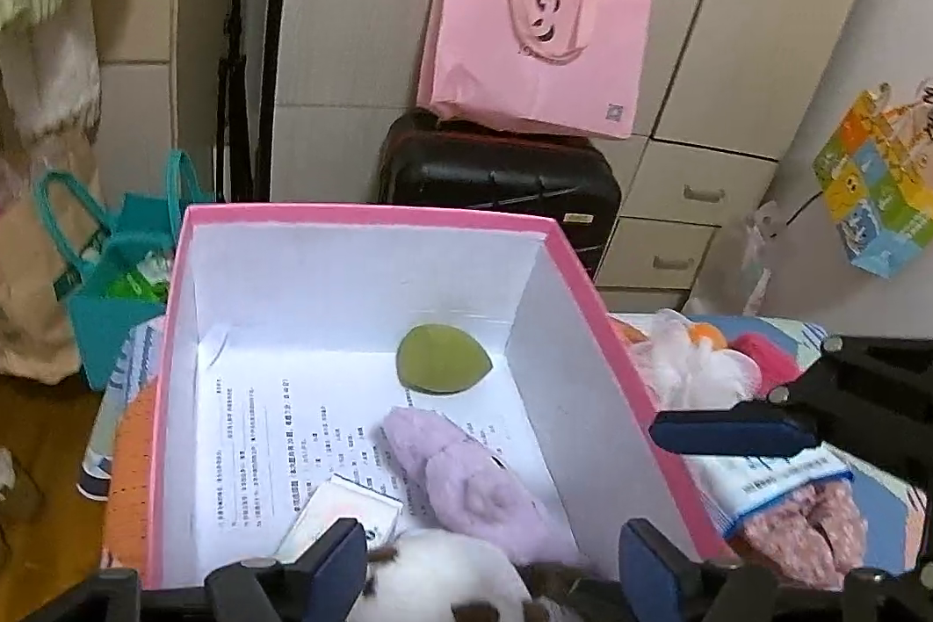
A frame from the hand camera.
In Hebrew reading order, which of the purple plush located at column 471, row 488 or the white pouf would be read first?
the white pouf
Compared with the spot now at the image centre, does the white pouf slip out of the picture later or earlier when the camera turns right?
later
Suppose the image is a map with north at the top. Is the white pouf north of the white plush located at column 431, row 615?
yes
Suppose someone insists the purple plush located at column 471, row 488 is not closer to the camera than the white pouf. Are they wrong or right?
wrong
